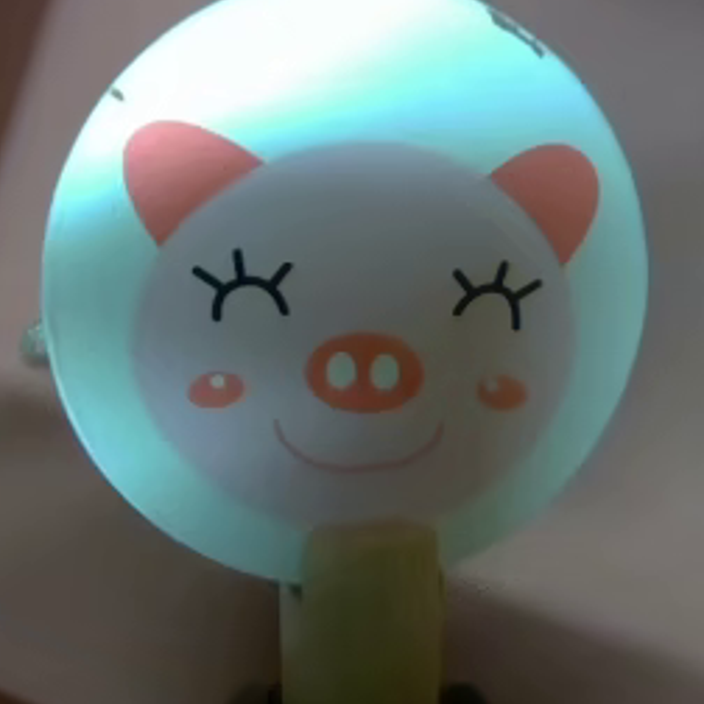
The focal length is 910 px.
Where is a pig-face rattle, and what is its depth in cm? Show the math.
Location: (353, 333)
Edges: (142, 317), (569, 345)
Size in pixels = sqrt((569 - 142)^2 + (345 - 317)^2) = 428 px
True size ≈ 3.9 cm
Distance = focal length * true size / size in pixels = 910 * 3.9 / 428 = 8.3 cm
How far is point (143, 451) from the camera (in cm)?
8.3
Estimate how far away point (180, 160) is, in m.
0.078
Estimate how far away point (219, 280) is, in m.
0.079
